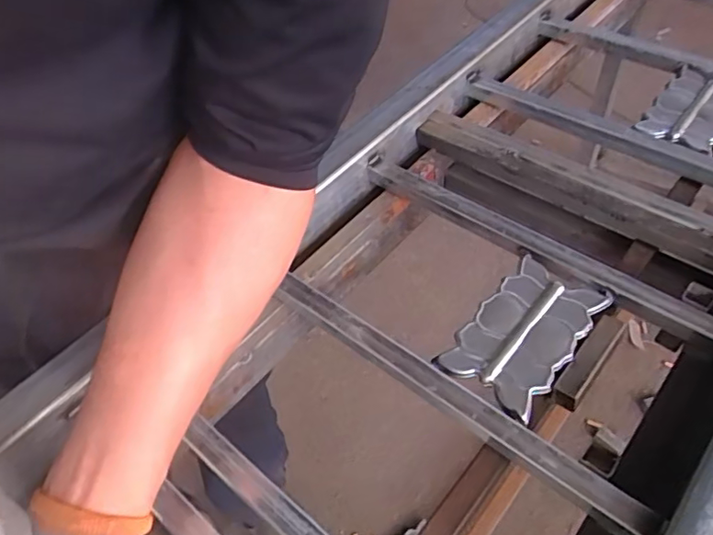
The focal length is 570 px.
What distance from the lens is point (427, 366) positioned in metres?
0.427

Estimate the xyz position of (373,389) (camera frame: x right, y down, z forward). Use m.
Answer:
(0.043, 0.302, 1.419)

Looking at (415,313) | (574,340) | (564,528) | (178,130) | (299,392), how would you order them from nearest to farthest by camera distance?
(178,130) < (574,340) < (564,528) < (299,392) < (415,313)

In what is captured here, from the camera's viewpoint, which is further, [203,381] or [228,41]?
[203,381]

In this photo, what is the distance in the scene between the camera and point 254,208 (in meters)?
0.336

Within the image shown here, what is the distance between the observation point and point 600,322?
1.447 ft

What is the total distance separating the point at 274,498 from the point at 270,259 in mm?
162

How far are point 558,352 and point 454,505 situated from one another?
137 millimetres

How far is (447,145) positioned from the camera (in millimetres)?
607

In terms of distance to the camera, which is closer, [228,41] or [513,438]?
[228,41]

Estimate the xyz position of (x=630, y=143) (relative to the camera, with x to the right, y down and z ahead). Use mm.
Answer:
(270, -122, 557)

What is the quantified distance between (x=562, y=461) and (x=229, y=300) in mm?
238

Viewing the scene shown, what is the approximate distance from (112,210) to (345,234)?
0.778 ft

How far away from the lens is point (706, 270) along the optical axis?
19.41 inches

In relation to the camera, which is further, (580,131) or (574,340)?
(580,131)

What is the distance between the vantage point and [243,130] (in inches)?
11.65

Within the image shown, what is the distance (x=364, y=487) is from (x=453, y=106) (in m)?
0.882

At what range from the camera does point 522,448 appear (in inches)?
14.97

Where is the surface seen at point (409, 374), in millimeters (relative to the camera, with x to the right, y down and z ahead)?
(39, 80, 426)

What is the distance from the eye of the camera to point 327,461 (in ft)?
4.236

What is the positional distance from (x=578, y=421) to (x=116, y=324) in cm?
119.3

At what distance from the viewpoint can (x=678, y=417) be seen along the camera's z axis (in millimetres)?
404

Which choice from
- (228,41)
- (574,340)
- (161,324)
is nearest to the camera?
(228,41)
